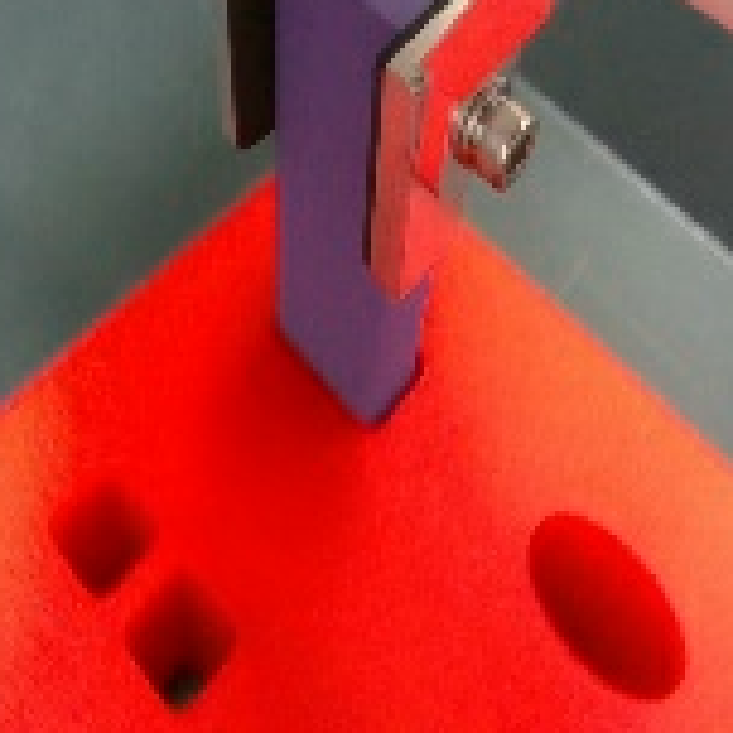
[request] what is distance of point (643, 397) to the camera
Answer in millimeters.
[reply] 204 millimeters
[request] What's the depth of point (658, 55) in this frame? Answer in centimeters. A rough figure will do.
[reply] 30 centimeters
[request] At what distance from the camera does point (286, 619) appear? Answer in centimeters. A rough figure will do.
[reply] 16 centimeters
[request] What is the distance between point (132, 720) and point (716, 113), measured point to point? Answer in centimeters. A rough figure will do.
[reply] 27 centimeters
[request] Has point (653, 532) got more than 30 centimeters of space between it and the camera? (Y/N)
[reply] N
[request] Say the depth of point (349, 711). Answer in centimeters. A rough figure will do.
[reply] 15 centimeters
